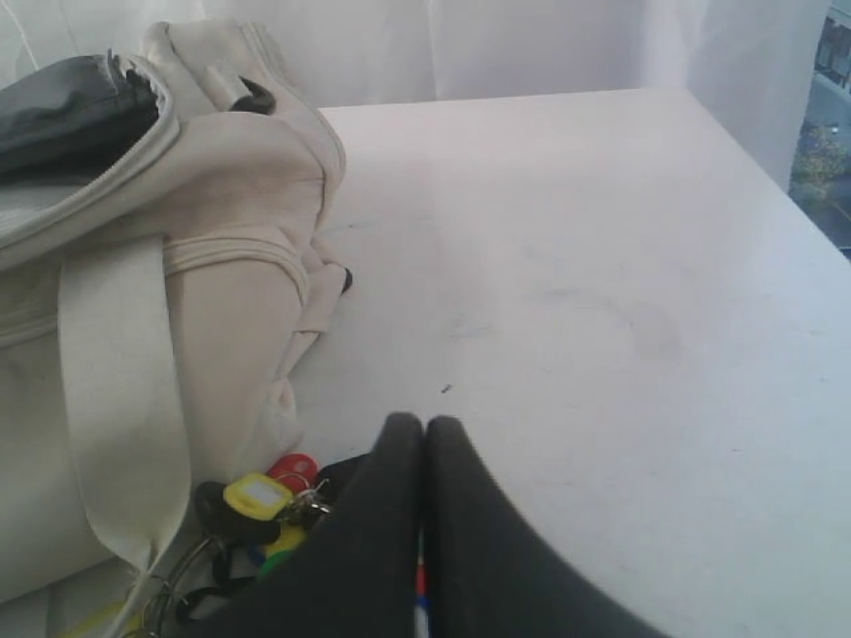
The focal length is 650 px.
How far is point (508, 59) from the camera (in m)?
0.76
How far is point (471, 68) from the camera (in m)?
0.77
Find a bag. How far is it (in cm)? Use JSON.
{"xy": [228, 239], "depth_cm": 27.5}
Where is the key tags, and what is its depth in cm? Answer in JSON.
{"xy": [259, 496], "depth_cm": 26.8}
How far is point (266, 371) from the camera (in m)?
0.28
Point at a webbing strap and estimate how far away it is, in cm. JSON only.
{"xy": [126, 360], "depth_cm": 24.8}
